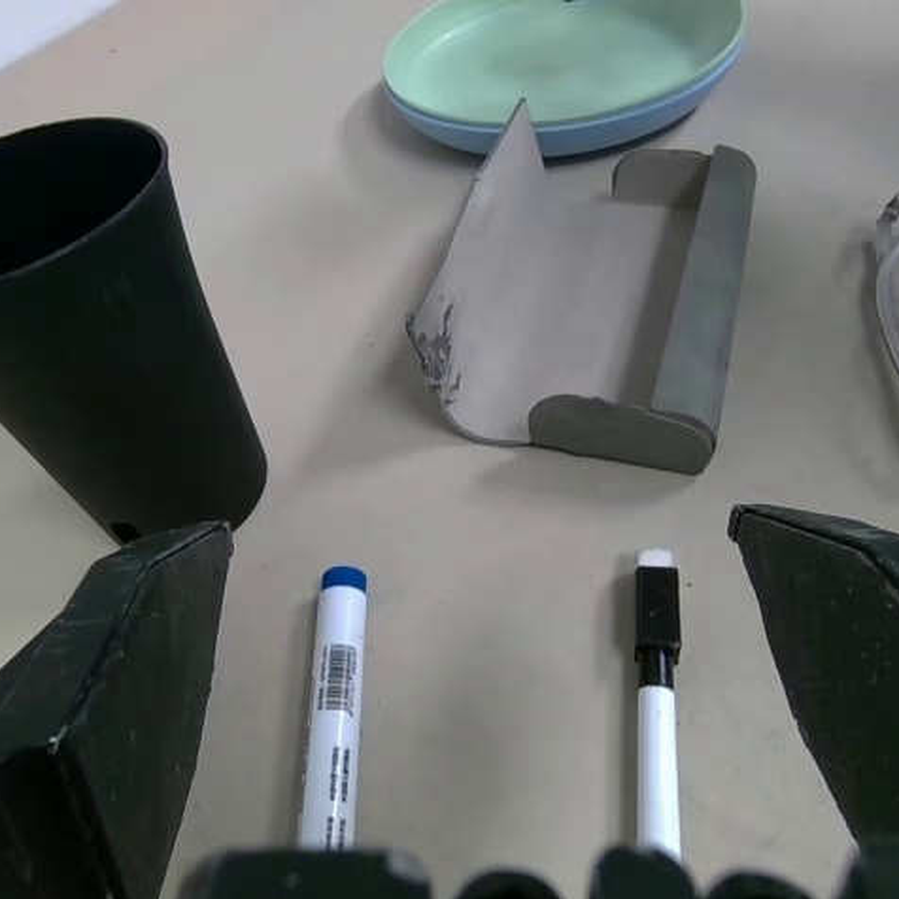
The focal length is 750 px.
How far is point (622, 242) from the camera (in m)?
0.297
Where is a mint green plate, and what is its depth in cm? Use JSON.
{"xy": [582, 57], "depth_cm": 40.2}
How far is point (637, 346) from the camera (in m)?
0.257
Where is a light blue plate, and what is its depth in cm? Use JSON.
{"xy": [578, 136], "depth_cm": 33.1}
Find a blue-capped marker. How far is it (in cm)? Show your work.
Position in the image: (335, 709)
Opposite edges: (310, 706), (359, 709)
Apparent size = sqrt((359 - 310)^2 + (709 - 706)^2) = 49 px
Actual size ≈ 1.2 cm
Distance = focal length * actual size / apparent size = 750 * 1.2 / 49 = 18.4 cm
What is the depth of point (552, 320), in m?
0.274
